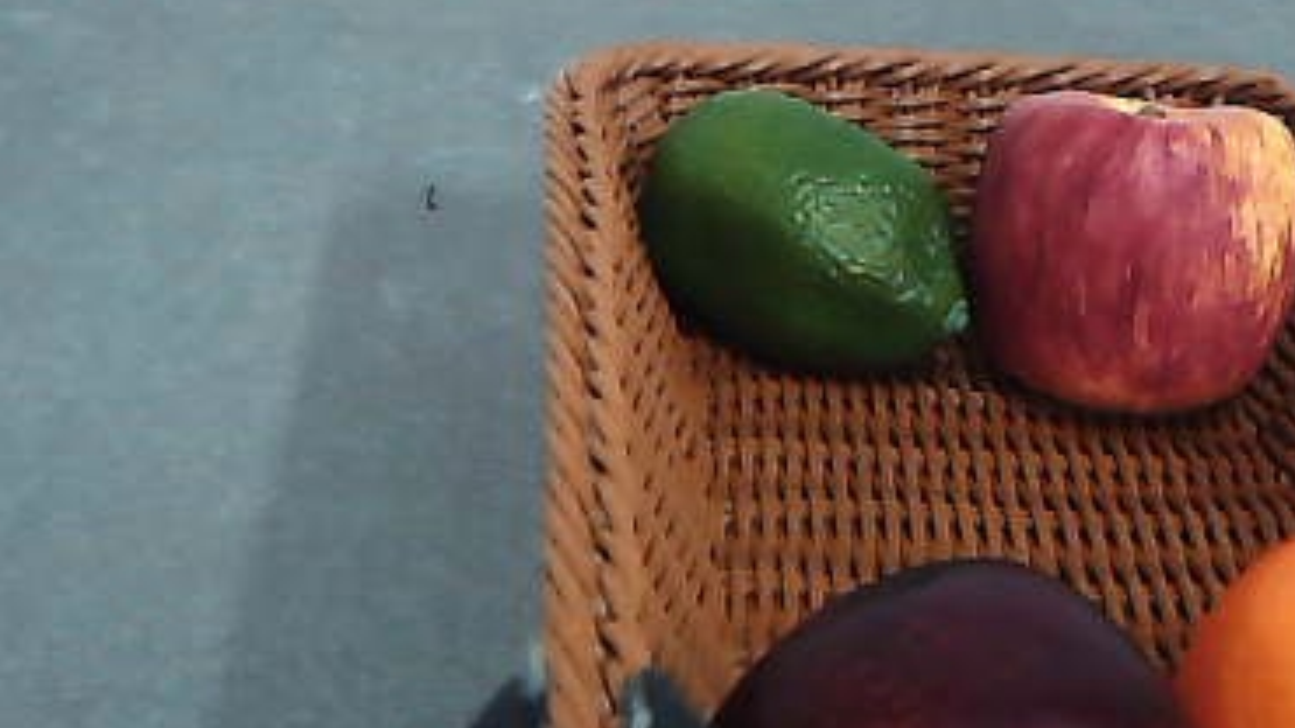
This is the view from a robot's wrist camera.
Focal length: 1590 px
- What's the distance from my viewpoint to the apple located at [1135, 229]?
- about 33.1 centimeters
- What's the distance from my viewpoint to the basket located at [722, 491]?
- about 33.7 centimeters
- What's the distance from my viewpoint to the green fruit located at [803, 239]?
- about 35.2 centimeters
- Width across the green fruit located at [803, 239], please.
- about 5.7 centimeters
